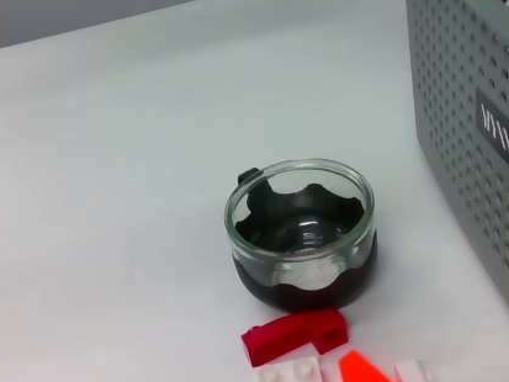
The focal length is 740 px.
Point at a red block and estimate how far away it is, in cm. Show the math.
Position in the image: (324, 329)
Opposite edges: (246, 346), (346, 327)
Apparent span = √((346 - 246)² + (346 - 327)²) = 102 px
Actual span ≈ 4.8 cm
Depth = focal length × actual span / apparent span = 740 × 4.8 / 102 = 34.8 cm
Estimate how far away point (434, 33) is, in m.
0.36
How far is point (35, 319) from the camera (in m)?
0.41
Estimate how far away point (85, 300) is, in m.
0.41
